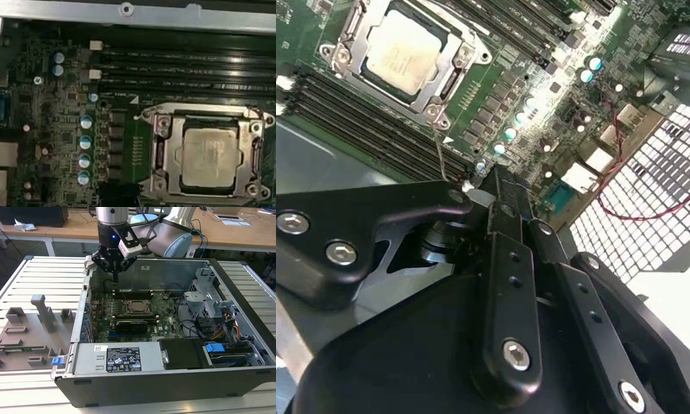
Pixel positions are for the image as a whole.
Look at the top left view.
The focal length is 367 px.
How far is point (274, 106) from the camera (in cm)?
27.6
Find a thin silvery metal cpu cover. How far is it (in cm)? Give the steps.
Pixel: (205, 111)
Edge pixels: (204, 104), (204, 203)
Size in pixels = 203 - 104 = 99 px
Actual size ≈ 7.5 cm
Distance from the camera = focal length * actual size / size in pixels = 367 * 7.5 / 99 = 27.8 cm
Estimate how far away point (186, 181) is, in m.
0.267
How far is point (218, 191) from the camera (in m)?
0.271
